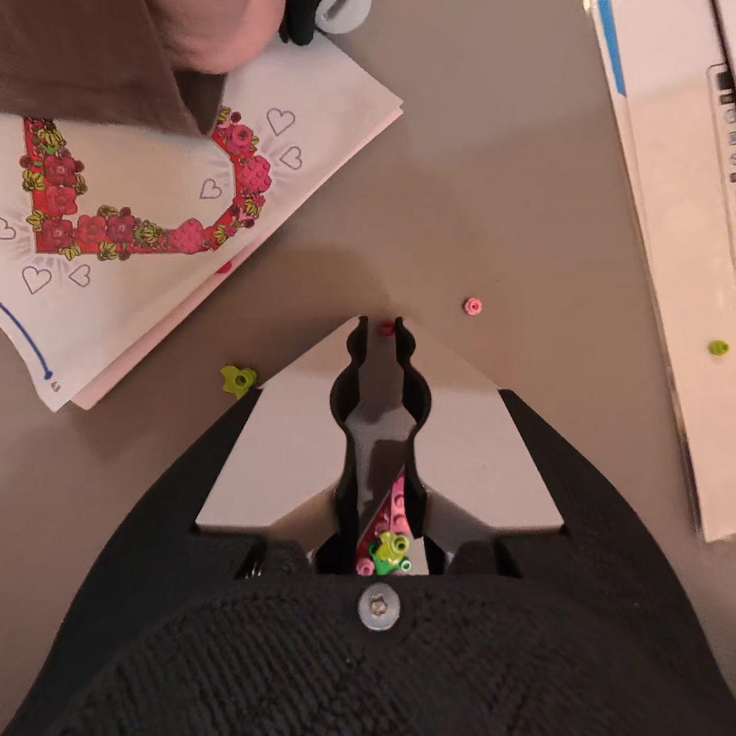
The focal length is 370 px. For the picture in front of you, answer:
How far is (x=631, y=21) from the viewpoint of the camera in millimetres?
156

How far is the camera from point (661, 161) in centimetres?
16.4

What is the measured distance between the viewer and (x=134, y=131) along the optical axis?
141 mm

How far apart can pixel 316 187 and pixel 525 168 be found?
0.315 feet

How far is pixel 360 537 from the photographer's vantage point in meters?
0.17

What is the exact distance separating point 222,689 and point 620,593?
56 mm

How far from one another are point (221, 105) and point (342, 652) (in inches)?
6.88

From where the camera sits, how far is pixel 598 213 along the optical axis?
0.541 ft

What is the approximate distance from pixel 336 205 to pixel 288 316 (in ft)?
0.17

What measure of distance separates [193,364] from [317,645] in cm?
13.0

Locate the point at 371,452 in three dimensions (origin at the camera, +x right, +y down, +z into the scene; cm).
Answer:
(0.2, 3.7, 16.6)

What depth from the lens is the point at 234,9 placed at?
0.334ft

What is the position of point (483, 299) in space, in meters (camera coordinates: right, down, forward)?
(0.053, -0.032, 0.164)

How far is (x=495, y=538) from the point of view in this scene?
63mm

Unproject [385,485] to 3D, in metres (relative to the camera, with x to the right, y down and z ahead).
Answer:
(0.008, 0.053, 0.169)

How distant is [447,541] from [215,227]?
0.442 ft

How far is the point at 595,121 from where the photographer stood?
160 mm

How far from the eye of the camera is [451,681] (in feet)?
0.15
